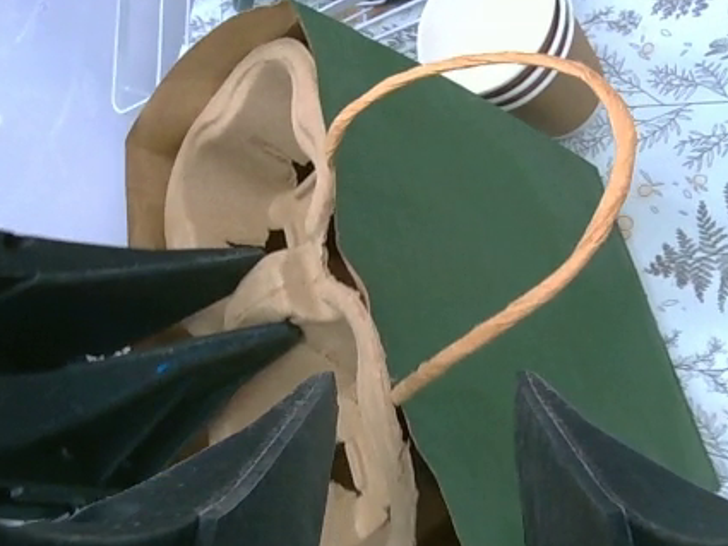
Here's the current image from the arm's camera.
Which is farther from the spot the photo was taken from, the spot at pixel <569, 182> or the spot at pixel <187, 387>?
The spot at pixel <569, 182>.

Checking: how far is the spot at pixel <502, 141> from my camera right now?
31.0 cm.

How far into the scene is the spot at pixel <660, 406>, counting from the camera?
31.8 cm.

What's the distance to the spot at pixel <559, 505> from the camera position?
9.2 cm.

